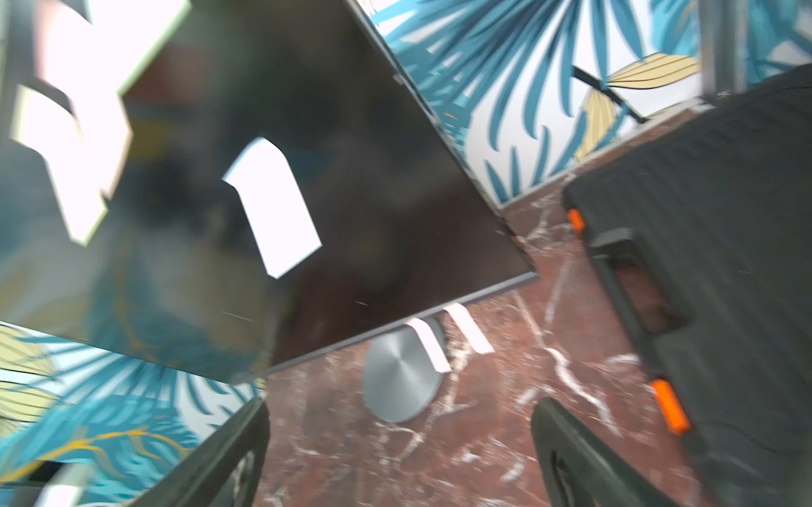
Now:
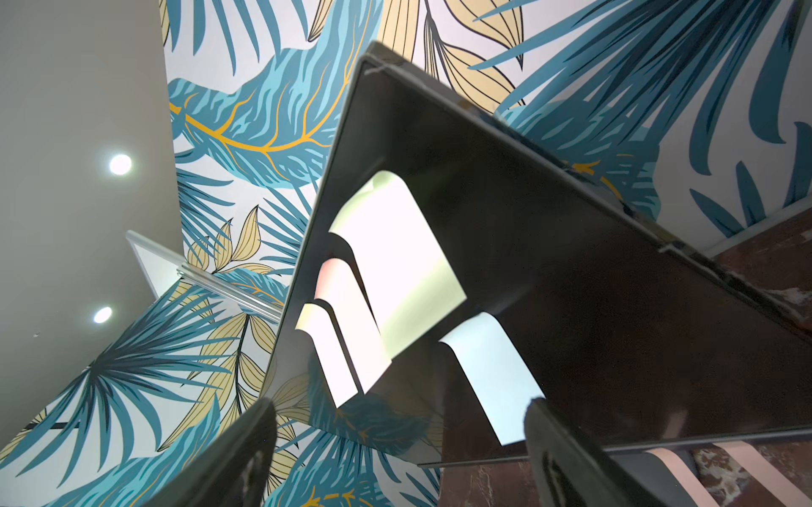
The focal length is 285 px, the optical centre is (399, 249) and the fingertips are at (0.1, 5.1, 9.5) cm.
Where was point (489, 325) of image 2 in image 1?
[269, 154]
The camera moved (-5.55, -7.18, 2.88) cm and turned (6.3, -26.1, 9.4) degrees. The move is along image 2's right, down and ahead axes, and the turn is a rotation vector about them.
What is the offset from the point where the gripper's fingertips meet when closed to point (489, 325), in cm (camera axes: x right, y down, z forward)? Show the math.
In image 1: (269, 154)
Lens distortion: small, but non-square pixels can throw off triangulation
Estimated depth ≈ 17.9 cm
Right of the camera ≈ 5.7 cm
Down from the camera ≈ 4.5 cm
Offset = (right, down, depth) − fingertips = (5.7, 4.5, 17.9) − (0.1, 5.1, 9.5) = (5.6, -0.6, 8.4) cm
Would closing now pinch that exact spot? no
